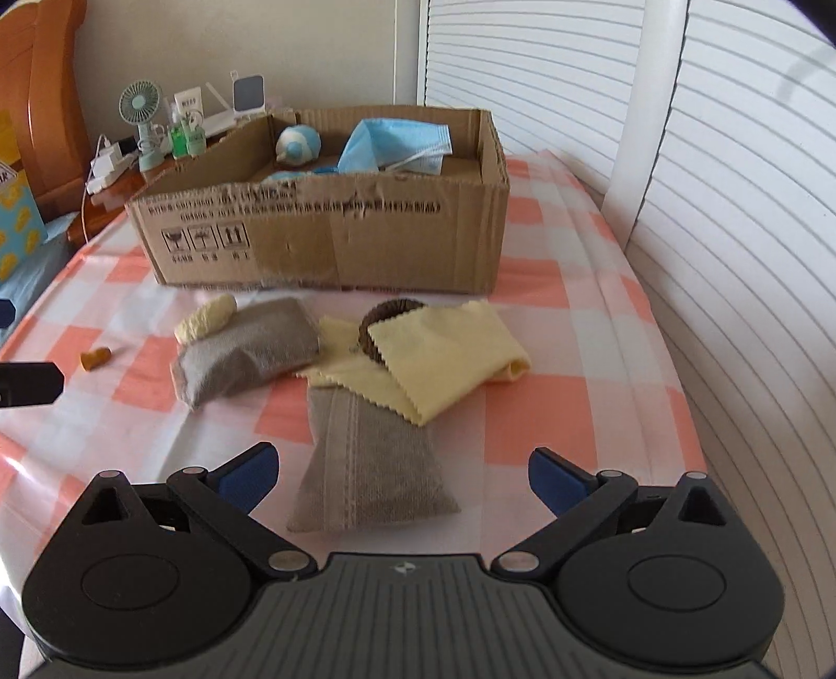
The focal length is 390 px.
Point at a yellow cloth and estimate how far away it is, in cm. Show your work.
Pixel: (439, 352)
Endpoints: (308, 378), (526, 354)
Size in pixels = √((526 - 308)² + (378 - 354)²) = 219 px
True size ≈ 11.1 cm
Distance from the camera = focal length · true size / size in pixels = 390 · 11.1 / 219 = 19.8 cm
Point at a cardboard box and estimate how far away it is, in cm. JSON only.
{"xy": [210, 225], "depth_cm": 21.4}
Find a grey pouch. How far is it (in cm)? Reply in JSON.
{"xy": [271, 338], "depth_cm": 19.5}
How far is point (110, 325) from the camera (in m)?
0.235
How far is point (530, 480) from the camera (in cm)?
13.5
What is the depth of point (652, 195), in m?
0.291
